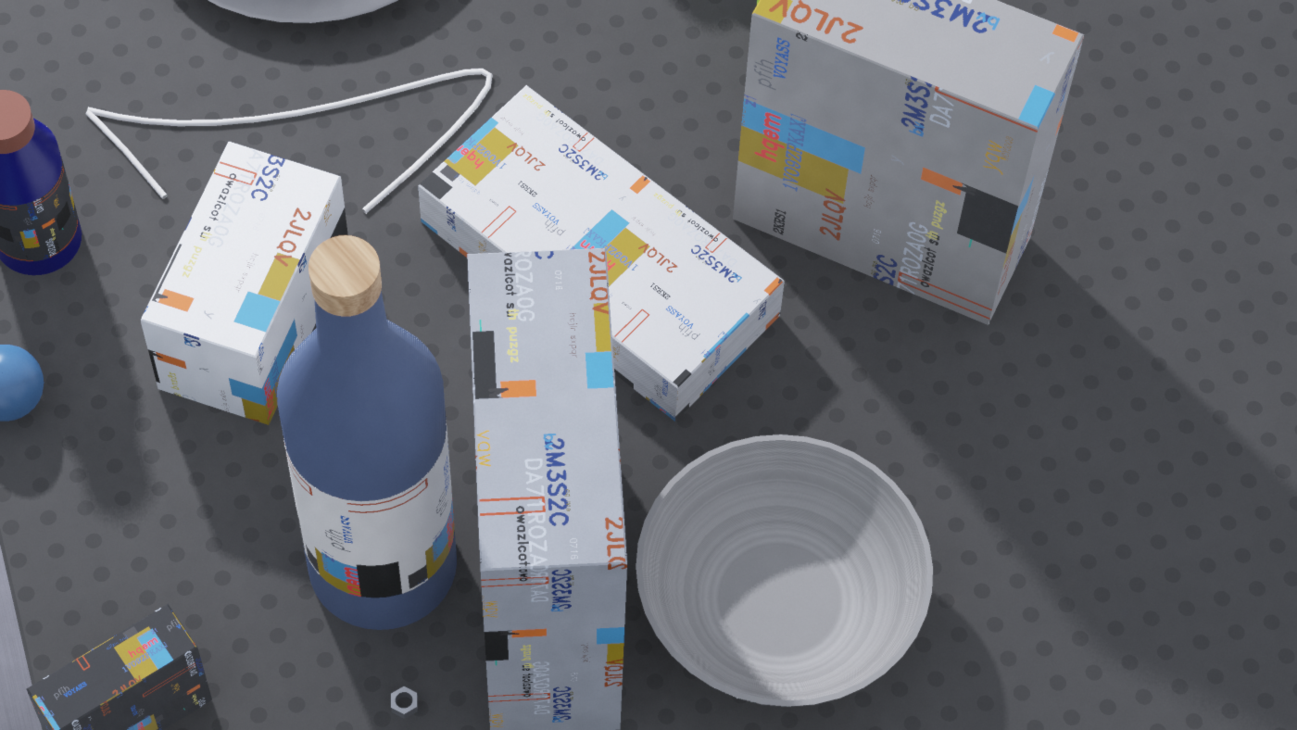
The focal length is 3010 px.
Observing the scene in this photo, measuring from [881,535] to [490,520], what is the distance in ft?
0.90

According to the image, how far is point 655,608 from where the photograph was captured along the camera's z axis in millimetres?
1495

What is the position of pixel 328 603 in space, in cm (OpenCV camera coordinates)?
(-16.1, 12.0, 151.7)

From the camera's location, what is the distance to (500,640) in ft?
4.56

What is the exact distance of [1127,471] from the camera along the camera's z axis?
157.4cm

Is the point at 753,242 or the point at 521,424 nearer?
the point at 521,424

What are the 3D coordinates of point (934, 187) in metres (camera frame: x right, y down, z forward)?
(0.145, -0.090, 1.525)

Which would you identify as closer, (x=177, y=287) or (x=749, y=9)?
(x=177, y=287)

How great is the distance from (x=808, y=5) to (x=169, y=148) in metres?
0.39

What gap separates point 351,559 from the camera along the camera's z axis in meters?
1.45

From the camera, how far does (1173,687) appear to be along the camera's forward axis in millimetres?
1517

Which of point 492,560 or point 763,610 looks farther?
point 763,610

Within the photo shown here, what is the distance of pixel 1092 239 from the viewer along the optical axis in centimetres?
164.0

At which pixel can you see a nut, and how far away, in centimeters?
(402, 694), 150.1 centimeters

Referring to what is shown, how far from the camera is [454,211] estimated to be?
1.59 meters

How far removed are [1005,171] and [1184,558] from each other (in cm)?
22.9

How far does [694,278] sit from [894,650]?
23.0 cm

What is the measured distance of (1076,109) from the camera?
5.511 ft
